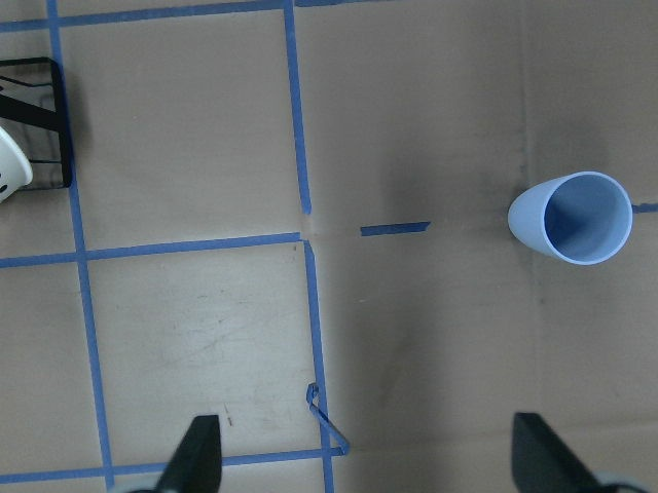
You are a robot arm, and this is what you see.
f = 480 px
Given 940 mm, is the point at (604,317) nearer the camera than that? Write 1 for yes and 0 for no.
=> 1
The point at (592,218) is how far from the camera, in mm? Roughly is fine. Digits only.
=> 446
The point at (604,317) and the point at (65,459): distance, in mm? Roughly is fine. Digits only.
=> 607
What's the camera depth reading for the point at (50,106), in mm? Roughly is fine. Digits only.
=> 483
